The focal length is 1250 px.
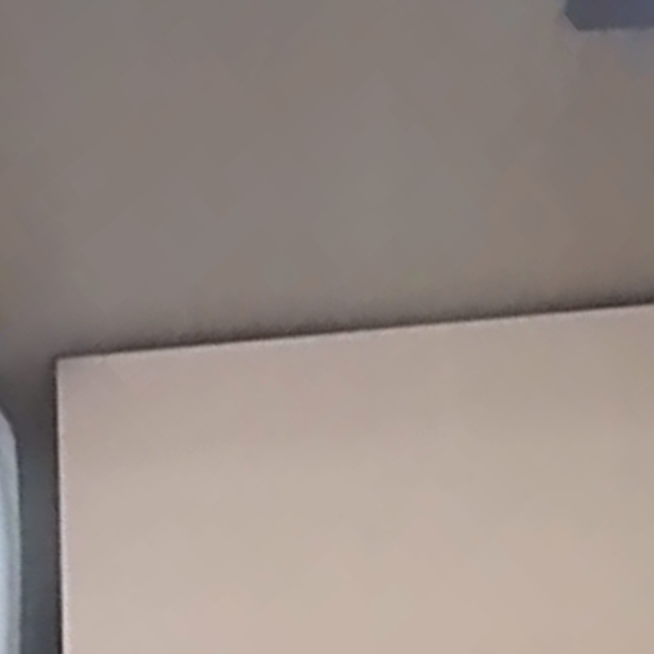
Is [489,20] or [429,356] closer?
[489,20]

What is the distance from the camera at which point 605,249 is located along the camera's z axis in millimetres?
525

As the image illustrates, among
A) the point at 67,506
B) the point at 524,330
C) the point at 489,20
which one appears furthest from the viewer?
the point at 524,330

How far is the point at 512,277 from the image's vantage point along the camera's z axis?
1.746 ft

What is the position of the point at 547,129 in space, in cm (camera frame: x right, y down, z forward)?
(8.4, -7.5, 48.0)

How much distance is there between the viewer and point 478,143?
48.1cm

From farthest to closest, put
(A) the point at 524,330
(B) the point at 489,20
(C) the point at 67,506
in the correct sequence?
(A) the point at 524,330 → (C) the point at 67,506 → (B) the point at 489,20

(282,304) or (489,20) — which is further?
(282,304)

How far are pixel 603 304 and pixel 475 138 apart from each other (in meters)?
0.113

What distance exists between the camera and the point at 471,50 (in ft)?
1.468

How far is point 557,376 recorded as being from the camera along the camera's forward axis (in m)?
0.524

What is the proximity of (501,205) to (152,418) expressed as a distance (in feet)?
0.542

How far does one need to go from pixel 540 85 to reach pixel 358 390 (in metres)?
0.141

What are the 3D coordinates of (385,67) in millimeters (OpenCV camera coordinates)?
(21, -92, 450)

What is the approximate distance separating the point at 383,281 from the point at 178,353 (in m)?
0.091

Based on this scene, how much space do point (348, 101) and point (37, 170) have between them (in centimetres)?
11.9

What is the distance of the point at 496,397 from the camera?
51.6cm

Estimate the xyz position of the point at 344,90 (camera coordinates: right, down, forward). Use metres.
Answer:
(0.006, -0.085, 0.455)

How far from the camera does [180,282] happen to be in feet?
1.676

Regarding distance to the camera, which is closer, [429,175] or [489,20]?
[489,20]

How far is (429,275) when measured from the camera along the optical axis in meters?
0.527

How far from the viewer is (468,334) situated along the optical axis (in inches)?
21.17

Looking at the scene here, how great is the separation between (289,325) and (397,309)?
0.047 metres
